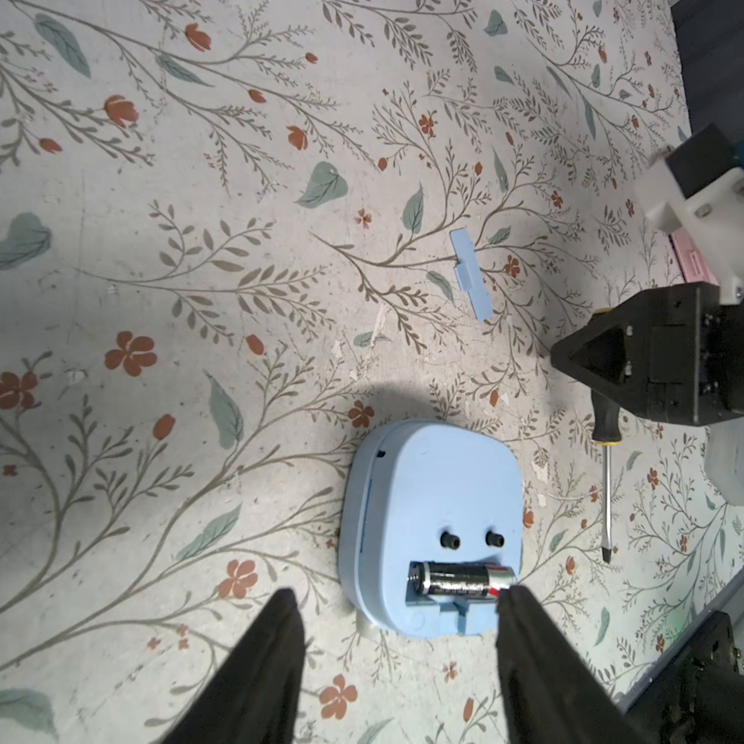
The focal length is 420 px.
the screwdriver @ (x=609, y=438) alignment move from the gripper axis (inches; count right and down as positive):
(6, 3)
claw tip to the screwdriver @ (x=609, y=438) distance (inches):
10
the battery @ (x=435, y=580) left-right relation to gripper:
right
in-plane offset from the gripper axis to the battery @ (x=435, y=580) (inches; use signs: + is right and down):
(1, 3)
